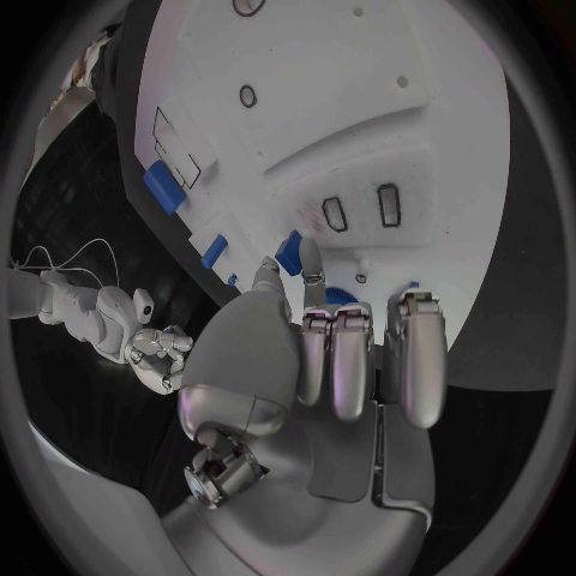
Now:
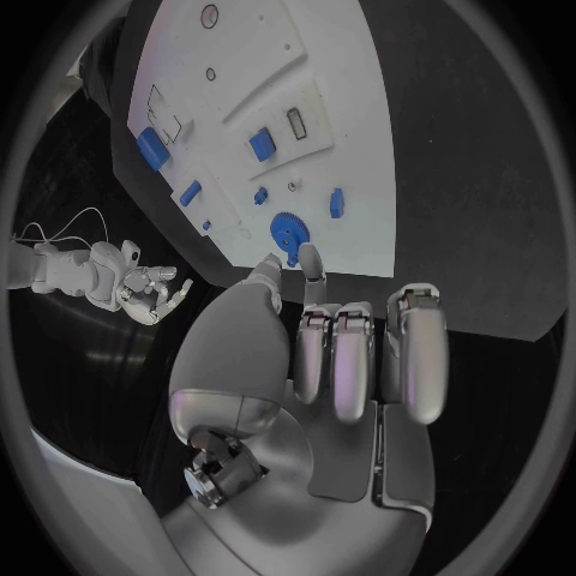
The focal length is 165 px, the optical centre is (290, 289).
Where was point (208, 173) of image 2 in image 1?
[237, 228]
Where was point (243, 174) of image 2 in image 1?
hidden
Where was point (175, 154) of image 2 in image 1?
[194, 198]
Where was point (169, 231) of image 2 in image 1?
[188, 265]
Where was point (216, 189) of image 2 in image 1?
[248, 248]
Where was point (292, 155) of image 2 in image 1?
[369, 241]
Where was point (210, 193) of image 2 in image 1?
[239, 250]
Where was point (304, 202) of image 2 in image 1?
[366, 286]
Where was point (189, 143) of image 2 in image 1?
[211, 188]
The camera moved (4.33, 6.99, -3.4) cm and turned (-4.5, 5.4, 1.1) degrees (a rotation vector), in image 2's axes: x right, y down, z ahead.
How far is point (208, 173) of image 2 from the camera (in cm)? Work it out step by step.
Same point in image 1: (237, 228)
Lens distortion: too large to triangulate
Depth by eye ≈ 20.3 cm
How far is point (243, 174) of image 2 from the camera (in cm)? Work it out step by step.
Same point in image 1: hidden, so can't triangulate
Depth by eye ≈ 19.2 cm
